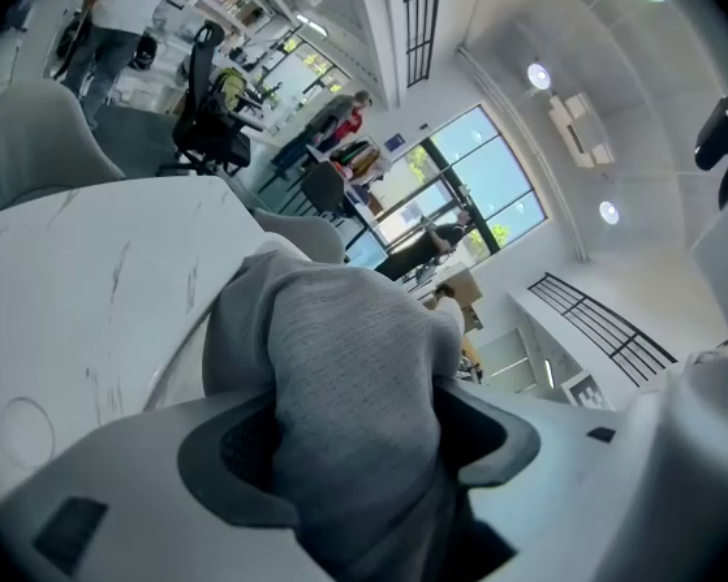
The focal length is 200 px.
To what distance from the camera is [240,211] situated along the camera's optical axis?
1.540 ft

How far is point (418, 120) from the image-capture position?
371.0cm

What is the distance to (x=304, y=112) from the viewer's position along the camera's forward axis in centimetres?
380.5

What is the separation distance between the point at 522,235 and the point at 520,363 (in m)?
3.707

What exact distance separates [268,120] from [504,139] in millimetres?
6175

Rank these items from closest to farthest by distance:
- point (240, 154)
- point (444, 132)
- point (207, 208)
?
point (207, 208)
point (240, 154)
point (444, 132)

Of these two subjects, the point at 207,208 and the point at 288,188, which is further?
the point at 288,188

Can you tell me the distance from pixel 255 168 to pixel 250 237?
259.1 cm

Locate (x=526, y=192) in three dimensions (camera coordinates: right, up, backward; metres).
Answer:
(4.370, 2.625, -4.018)

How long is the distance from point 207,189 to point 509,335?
6475 mm

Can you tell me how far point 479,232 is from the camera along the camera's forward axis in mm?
4621

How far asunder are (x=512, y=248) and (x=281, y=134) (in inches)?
263.17

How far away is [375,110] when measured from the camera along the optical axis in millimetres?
3695

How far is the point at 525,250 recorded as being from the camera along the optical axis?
432.3cm

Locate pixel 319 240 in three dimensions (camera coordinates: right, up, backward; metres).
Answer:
(-0.197, 0.225, -0.844)

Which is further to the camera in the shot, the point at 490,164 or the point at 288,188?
the point at 490,164

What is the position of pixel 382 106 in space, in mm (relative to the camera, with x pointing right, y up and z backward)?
(433, 4446, -3637)

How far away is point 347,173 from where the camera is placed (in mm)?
3840

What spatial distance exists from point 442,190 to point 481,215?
1218 millimetres

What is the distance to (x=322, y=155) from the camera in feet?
6.207

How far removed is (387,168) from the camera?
4.182 meters

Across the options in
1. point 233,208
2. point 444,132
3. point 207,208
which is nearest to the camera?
point 207,208

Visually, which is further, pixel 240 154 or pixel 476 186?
pixel 476 186
